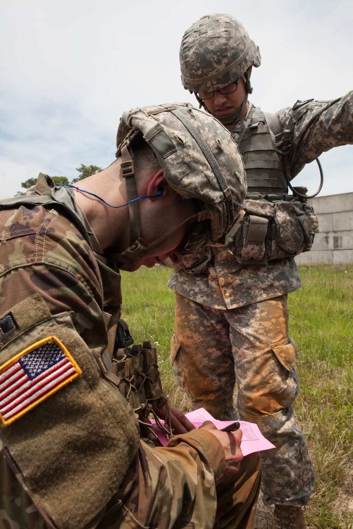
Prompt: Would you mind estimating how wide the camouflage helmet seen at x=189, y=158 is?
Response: 11.8 inches

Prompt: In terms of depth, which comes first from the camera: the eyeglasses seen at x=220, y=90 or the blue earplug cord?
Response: the blue earplug cord

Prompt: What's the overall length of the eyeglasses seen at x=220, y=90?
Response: 4.8 inches

